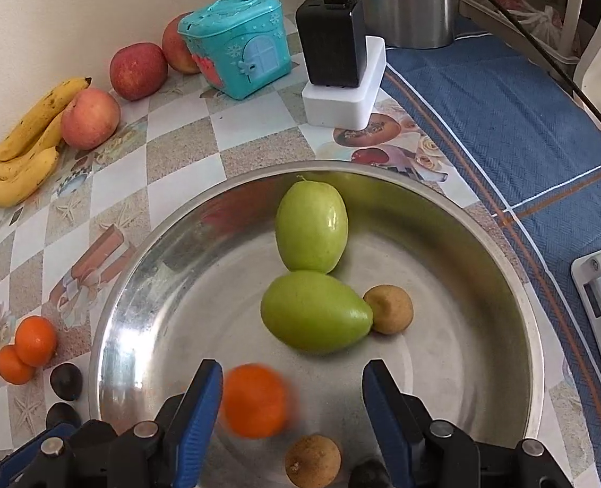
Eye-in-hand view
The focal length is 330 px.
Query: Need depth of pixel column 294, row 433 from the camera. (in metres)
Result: 0.144 m
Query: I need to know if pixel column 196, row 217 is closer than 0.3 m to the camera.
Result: yes
